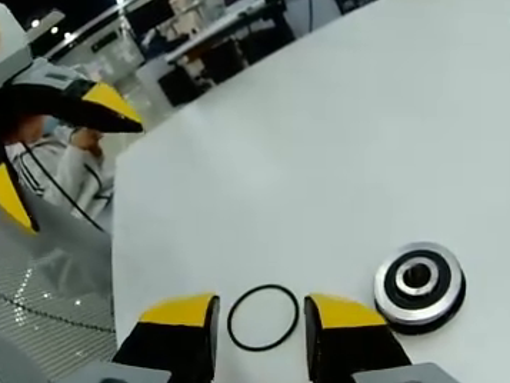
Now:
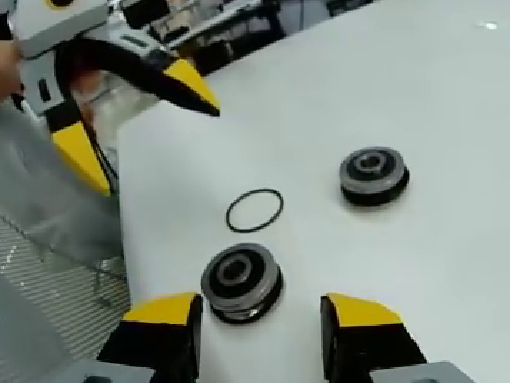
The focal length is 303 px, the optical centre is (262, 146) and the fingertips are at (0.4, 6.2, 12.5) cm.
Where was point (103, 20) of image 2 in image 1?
[28, 63]
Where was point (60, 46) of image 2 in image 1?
out of view
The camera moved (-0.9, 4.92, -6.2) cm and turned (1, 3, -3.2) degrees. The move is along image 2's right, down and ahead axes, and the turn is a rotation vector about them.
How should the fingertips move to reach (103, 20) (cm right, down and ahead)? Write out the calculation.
Same point in image 1: (28, 63)
Lens distortion: too large to triangulate
Depth by eye ≈ 20.2 cm
Right of the camera ≈ -12.6 cm
Down from the camera ≈ -10.0 cm
From the fingertips = (right, down, depth) - fingertips = (-12.6, -10.0, 20.2) - (0.4, 6.2, 12.5) = (-13.0, -16.2, 7.7) cm
Between the fingers? no
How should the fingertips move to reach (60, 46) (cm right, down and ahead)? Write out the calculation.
Same point in image 1: out of view, so can't triangulate
Depth by eye ≈ 18.3 cm
Right of the camera ≈ -15.3 cm
Down from the camera ≈ -7.6 cm
From the fingertips = (right, down, depth) - fingertips = (-15.3, -7.6, 18.3) - (0.4, 6.2, 12.5) = (-15.7, -13.8, 5.8) cm
Between the fingers? no
